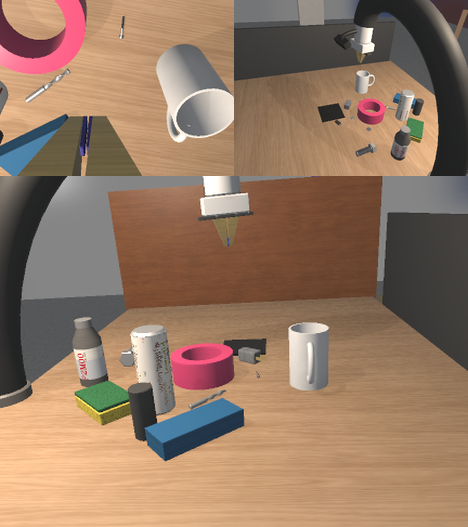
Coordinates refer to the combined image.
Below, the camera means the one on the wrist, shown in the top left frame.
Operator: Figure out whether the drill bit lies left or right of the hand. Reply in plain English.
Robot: From the hand's current position, the drill bit is to the left.
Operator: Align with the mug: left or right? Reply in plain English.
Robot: Aligning the TCP with the mug requires a shift to the right.
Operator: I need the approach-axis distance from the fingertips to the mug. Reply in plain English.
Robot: Depth-wise, along the approach, the mug lies in front of the fingers by 15.6 centimetres.
